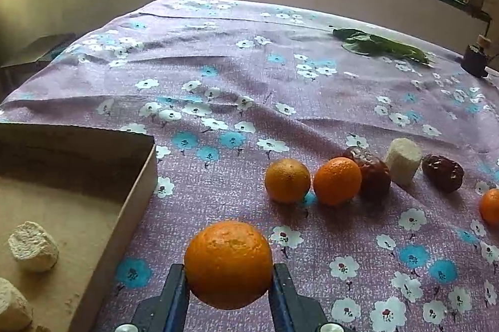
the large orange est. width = 3.2 cm.
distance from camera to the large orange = 10.5 cm.
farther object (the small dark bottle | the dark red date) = The small dark bottle.
